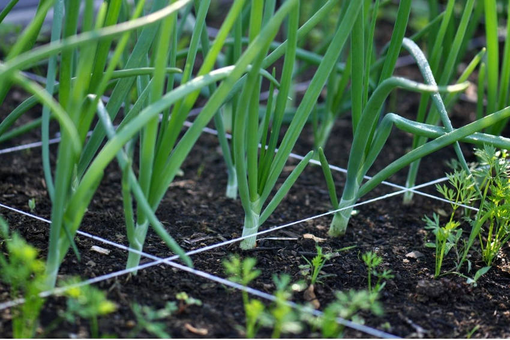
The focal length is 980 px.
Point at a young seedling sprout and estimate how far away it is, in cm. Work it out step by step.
Pixel: (372, 271)
Opposite edges: (371, 251), (376, 298)
Size in pixels = sqrt((376 - 371)^2 + (298 - 251)^2) = 47 px
Physical size: about 5.0 cm
Distance = focal length * physical size / size in pixels = 980 * 5.0 / 47 = 104.3 cm
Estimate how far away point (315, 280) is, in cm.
108.0
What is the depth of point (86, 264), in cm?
107.0
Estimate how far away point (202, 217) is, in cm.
127.8
